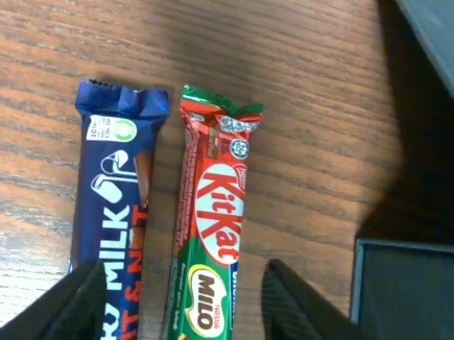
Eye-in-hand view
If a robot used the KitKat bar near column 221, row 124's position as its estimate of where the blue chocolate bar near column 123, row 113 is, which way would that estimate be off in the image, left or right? Right.
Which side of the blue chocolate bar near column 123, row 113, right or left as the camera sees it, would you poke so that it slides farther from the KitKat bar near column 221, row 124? Right.
